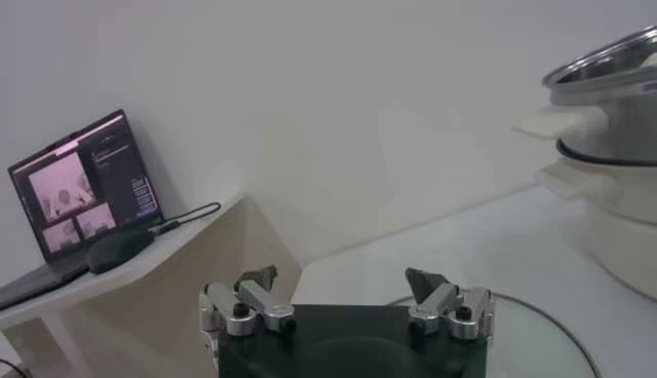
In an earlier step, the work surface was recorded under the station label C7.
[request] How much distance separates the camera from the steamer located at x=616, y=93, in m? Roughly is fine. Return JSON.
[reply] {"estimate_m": 0.25}
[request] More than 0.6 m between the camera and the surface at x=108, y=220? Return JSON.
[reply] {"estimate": true}
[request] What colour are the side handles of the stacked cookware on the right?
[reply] White or cream.
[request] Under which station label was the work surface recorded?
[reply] Station label C7.
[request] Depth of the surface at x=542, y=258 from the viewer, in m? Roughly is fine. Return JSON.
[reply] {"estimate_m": 0.44}
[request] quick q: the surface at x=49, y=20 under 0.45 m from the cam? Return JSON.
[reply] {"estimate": false}
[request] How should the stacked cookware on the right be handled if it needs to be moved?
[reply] It should be held by its side handles and kept level so that the stacked parts do not slide off.
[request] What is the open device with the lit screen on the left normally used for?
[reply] It is a laptop, normally used for computing tasks such as viewing and editing content on a screen.
